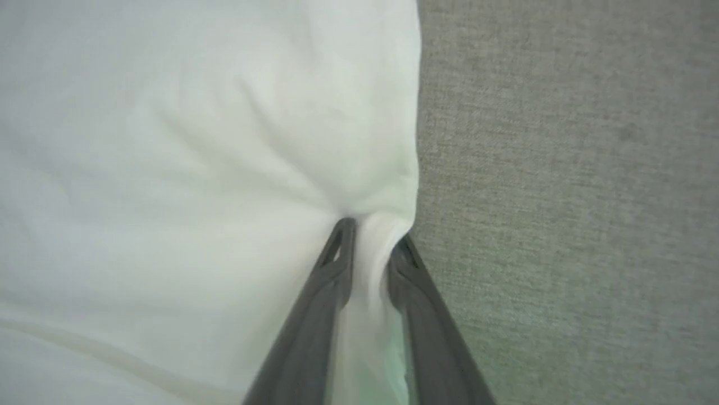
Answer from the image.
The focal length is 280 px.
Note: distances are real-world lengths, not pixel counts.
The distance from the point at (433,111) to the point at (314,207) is 2.1in.
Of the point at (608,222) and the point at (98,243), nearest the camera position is the point at (608,222).
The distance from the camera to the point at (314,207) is 4.0in.
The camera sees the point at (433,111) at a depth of 3.7in.
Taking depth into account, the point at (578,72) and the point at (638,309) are 3.0in apart.
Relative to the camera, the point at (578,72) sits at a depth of 3.4in.
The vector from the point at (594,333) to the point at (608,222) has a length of 1.4in.
